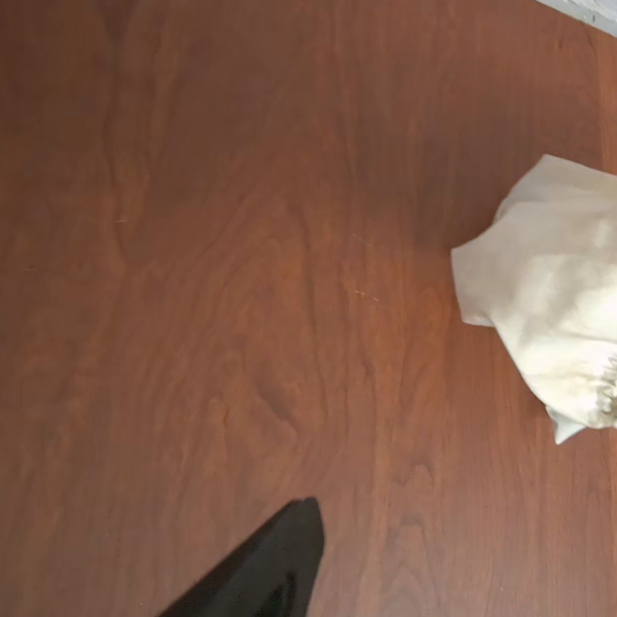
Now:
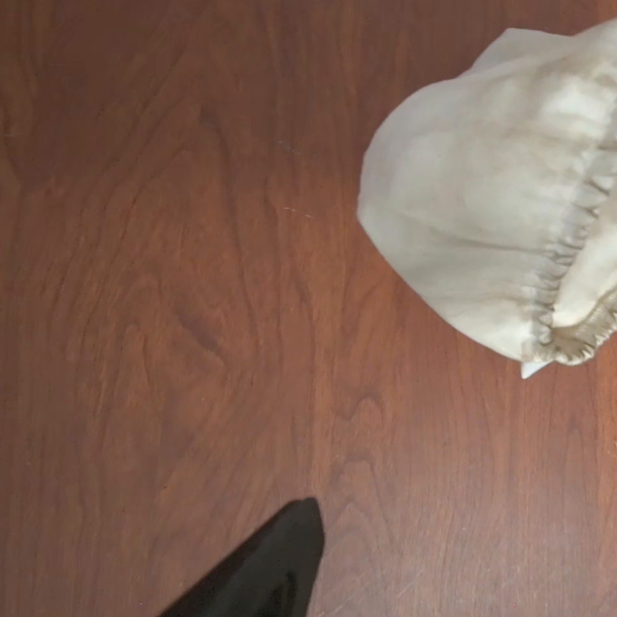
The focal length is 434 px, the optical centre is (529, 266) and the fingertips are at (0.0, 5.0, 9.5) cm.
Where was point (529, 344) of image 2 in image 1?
[594, 412]
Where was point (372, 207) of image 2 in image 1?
[496, 305]
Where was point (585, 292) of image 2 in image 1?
out of view
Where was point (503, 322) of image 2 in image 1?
[576, 394]
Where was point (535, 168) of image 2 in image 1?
out of view
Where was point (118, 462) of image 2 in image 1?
[192, 532]
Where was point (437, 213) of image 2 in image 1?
[553, 313]
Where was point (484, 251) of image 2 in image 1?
[579, 341]
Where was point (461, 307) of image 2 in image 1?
[548, 382]
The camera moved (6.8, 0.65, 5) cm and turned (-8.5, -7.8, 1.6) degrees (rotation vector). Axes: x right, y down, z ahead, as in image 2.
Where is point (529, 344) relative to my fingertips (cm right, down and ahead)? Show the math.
Match in image 1: (594, 412)
Lens distortion: small
Corrected for the turn = (594, 412) rotated by (8.5, 7.8, -1.6) degrees = (656, 344)
Parallax in x = 656 - 529 = 127 px
Pixels from centre = 656 - 529 = 127 px
Depth = (focal length * move right - pixels from centre * move ahead) / parallax = (434 * 6.8 - 127 * 5) / 127 = (2951.2 - 635) / 127 = 2316.2 / 127 = 18.2 cm
Right of the camera ≈ 0.0 cm
Down from the camera ≈ 3.1 cm
Offset = (right, down, depth) - fingertips = (0.0, 3.1, 18.2) - (0.0, 5.0, 9.5) = (0.0, -1.9, 8.7) cm
Is that point where the fingertips would close? no
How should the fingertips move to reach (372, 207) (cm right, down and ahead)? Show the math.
Match in image 1: (496, 305)
Lens distortion: small
Corrected for the turn = (496, 305) rotated by (8.5, 7.8, -1.6) degrees = (555, 240)
Parallax in x = 555 - 372 = 183 px
Pixels from centre = 555 - 529 = 26 px
Depth = (focal length * move right - pixels from centre * move ahead) / parallax = (434 * 6.8 - 26 * 5) / 183 = (2951.2 - 130) / 183 = 2821.2 / 183 = 15.4 cm
Right of the camera = (x - centre x) * depth / focal length = (372 - 529) * 15.4 / 434 = -5.6 cm
Down from the camera = (y - centre y) * depth / focal length = (207 - 266) * 15.4 / 434 = -2.1 cm
Offset = (right, down, depth) - fingertips = (-5.6, -2.1, 15.4) - (0.0, 5.0, 9.5) = (-5.6, -7.1, 5.9) cm
Is that point where the fingertips would close? no
